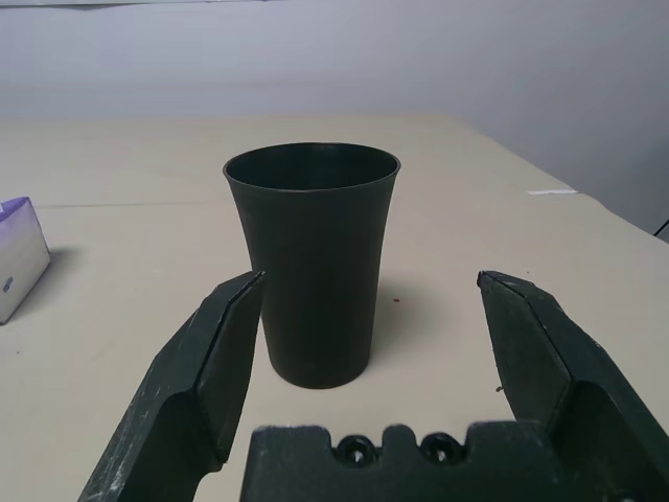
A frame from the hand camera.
[request] need distance the surface at column 69, row 440 to the tall black cup at column 312, row 263
[reply] That's roughly 5.8 inches.
[request] please estimate depth for the tall black cup at column 312, row 263
[reply] That's 7.4 inches.
[request] If I'm looking through this camera, how far away is the surface at column 439, row 454?
[reply] 2.4 inches.
[request] Distance of the surface at column 209, row 463 from camera < 2 inches? Yes or no?
[reply] No.
[request] Give the depth of the surface at column 235, row 335 relative to the camera.
[reply] Maybe 3.9 inches.
